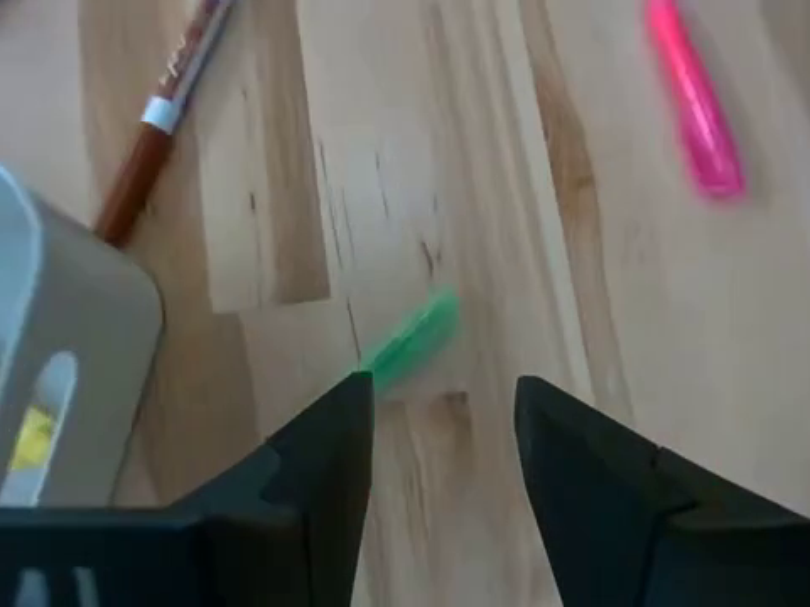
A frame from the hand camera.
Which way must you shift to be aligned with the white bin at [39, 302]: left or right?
Left.
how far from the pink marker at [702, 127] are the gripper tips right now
0.160 m.
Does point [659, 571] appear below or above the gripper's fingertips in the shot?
Below.
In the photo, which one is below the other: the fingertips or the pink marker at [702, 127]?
The fingertips.
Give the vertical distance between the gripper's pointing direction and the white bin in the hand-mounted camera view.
0.015 m up.
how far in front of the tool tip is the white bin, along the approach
0.019 m.
